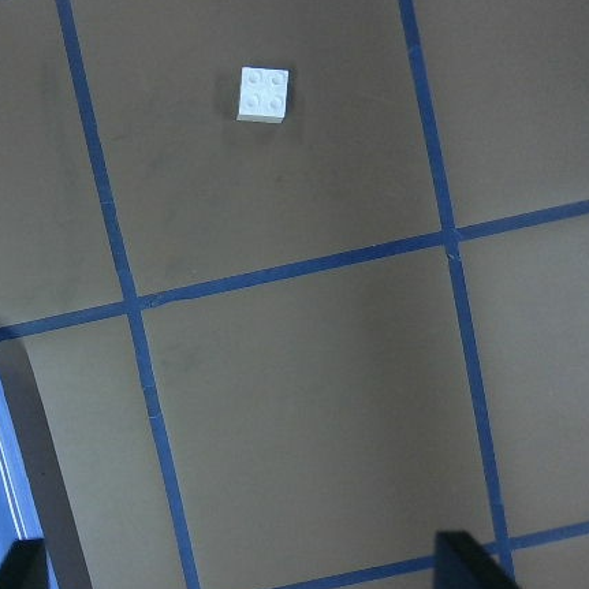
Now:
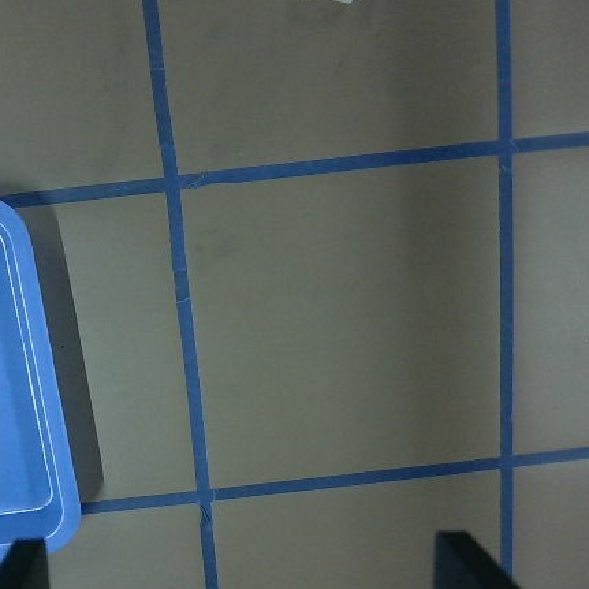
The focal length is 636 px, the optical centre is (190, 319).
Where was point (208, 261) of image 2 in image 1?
[175, 376]
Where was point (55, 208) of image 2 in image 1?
[23, 340]
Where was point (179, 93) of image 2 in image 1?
[130, 222]
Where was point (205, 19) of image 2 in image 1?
[147, 153]
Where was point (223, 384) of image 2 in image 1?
[204, 495]
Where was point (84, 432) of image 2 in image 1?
[71, 556]
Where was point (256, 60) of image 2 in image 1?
[198, 184]
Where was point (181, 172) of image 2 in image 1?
[139, 294]
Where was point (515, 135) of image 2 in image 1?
[458, 225]
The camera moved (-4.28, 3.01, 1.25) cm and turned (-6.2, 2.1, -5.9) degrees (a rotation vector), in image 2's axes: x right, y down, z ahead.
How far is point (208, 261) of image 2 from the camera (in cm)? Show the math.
Match in image 1: (175, 376)
Lens distortion: small
With the camera's turn undone = (175, 376) rotated by (6.2, -2.1, 5.9) degrees = (150, 304)
Shift in x = 150 - 208 = -58 px
Pixels from centre = 150 - 190 = -40 px
Depth = (focal length * move right - pixels from centre * move ahead) / shift = (636 * (-4.28) - (-40) * 1.25) / (-58) = (-2722.08 - (-50)) / (-58) = -2672.08 / (-58) = 46.1 cm
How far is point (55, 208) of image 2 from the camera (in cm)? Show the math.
Match in image 1: (23, 340)
Lens distortion: small
With the camera's turn undone = (23, 340) rotated by (6.2, -2.1, 5.9) degrees = (-1, 252)
Shift in x = -1 - 55 = -56 px
Pixels from centre = -1 - 190 = -191 px
Depth = (focal length * move right - pixels from centre * move ahead) / shift = (636 * (-4.28) - (-191) * 1.25) / (-56) = (-2722.08 - (-238.75)) / (-56) = -2483.33 / (-56) = 44.3 cm
